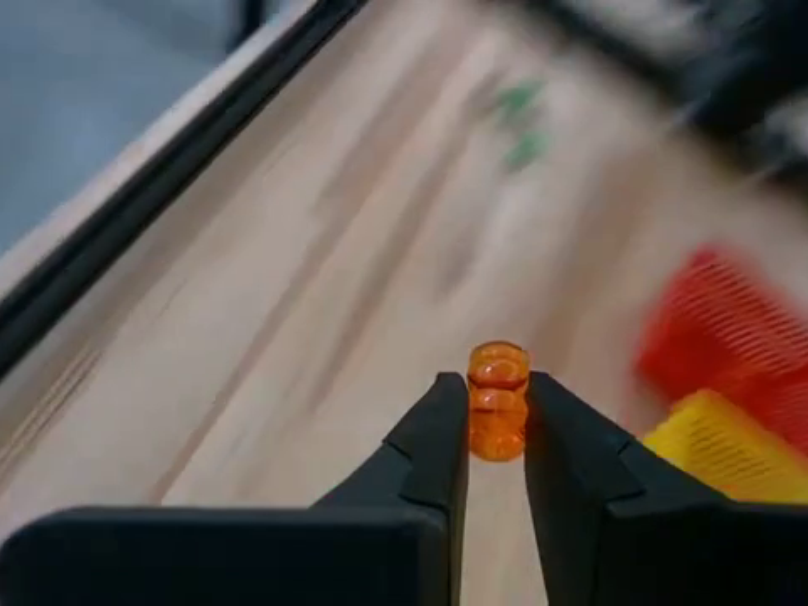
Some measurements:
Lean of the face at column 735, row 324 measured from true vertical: 42°
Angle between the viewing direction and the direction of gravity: 31°
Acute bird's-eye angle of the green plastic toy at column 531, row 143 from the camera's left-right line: 52°
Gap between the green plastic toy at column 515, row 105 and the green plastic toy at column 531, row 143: 1.1 cm
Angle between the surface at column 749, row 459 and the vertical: 51°
